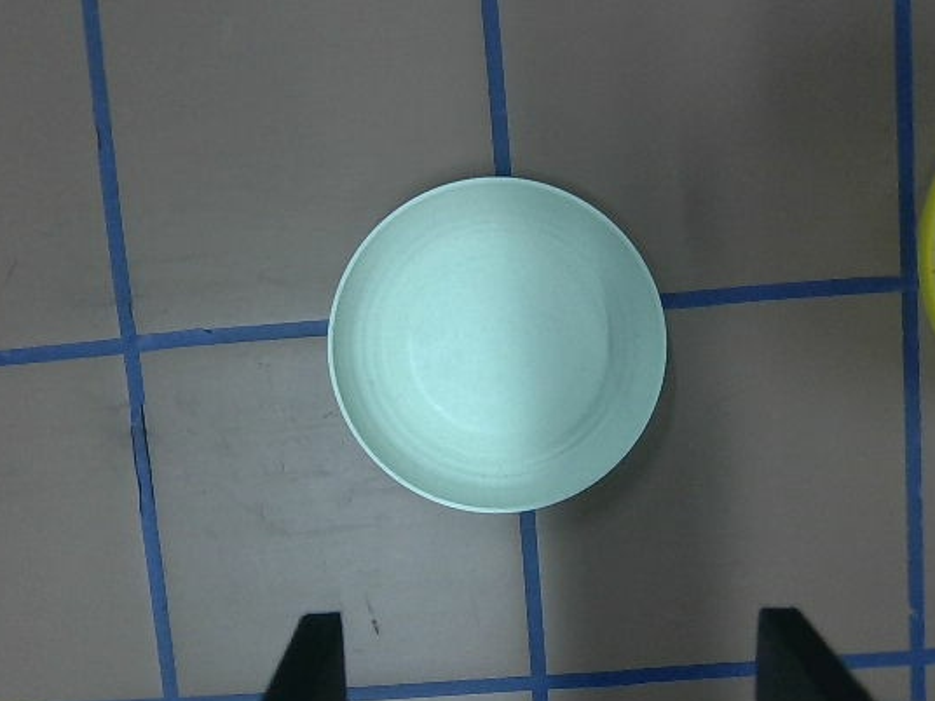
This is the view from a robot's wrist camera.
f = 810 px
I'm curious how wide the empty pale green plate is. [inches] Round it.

Probably around 8 in.

